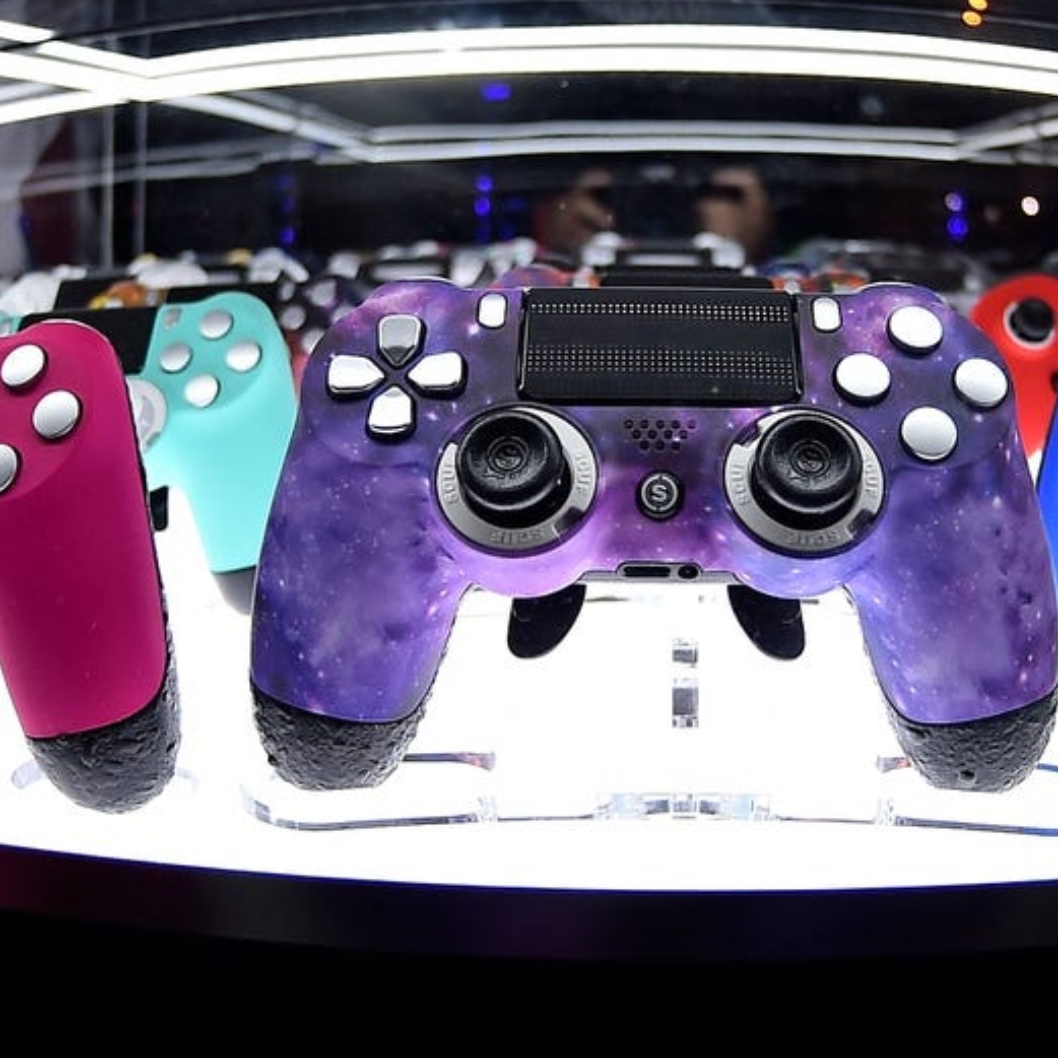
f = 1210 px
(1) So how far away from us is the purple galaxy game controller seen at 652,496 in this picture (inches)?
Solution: 9.9 in
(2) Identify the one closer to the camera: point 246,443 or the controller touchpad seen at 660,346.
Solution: the controller touchpad seen at 660,346
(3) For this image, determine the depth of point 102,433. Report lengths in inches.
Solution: 10.3 in
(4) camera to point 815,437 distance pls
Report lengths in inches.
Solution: 9.9 in
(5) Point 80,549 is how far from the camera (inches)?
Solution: 10.1 in
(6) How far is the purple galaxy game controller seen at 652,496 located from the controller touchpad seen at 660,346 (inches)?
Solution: 1.3 in
